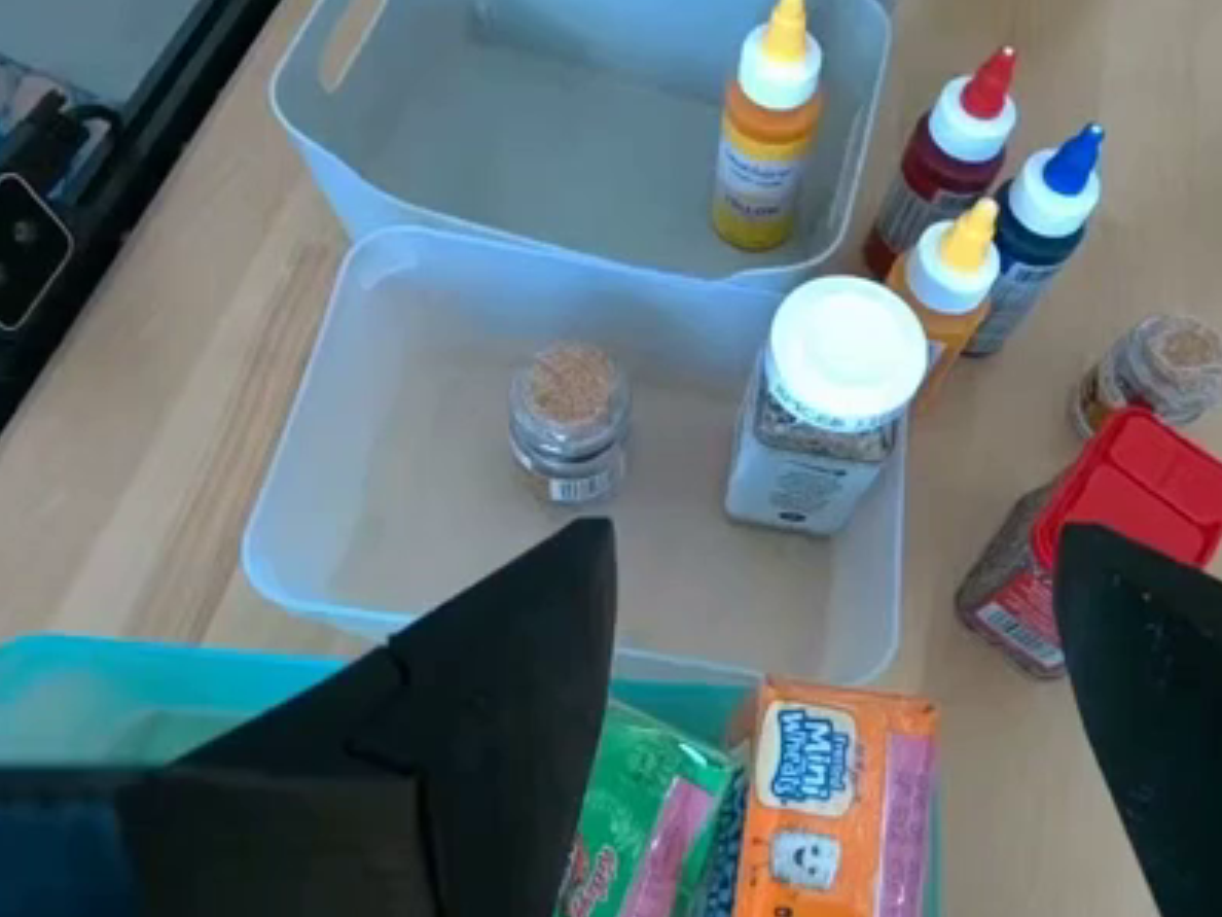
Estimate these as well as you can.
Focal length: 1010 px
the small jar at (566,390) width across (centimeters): 4
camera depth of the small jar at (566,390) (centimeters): 31
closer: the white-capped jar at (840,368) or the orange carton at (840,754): orange carton
